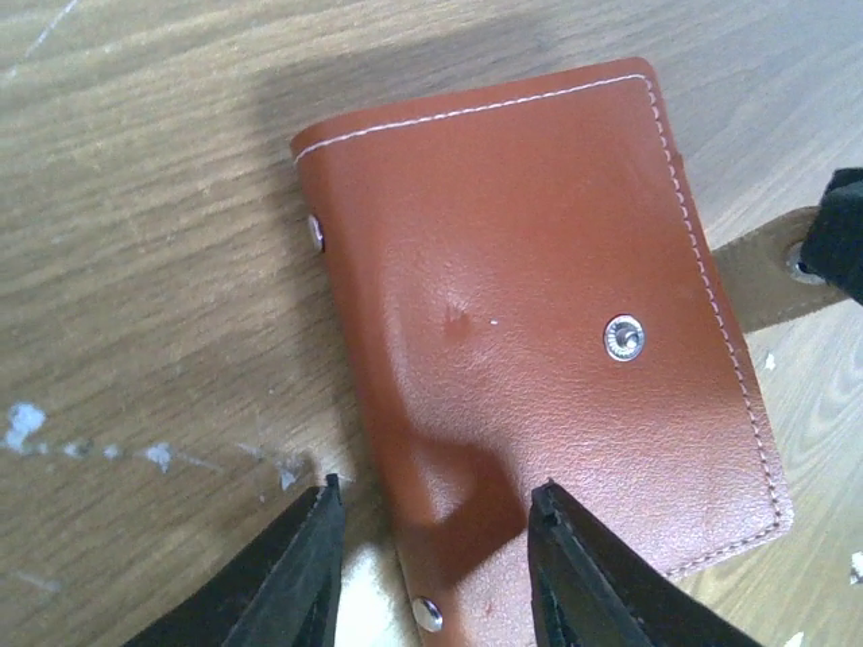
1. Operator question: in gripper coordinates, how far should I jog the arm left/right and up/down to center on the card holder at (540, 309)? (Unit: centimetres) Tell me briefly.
Shift 2.0 centimetres to the right and 3.2 centimetres up.
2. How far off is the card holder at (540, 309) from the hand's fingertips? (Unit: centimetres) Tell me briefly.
4.3 centimetres.
